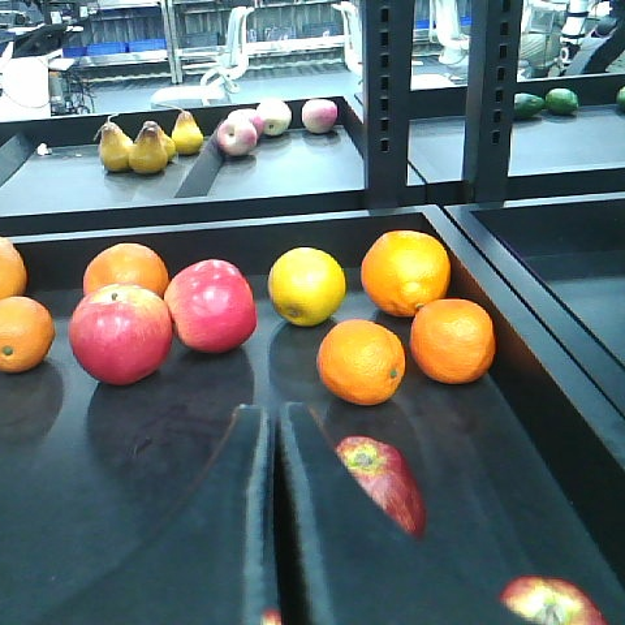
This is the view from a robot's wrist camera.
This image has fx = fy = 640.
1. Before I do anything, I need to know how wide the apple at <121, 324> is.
Roughly 9.5 centimetres.
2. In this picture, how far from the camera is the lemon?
Roughly 66.6 centimetres.
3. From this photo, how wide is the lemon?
Roughly 8.1 centimetres.
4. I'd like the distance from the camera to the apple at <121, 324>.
Roughly 59.1 centimetres.
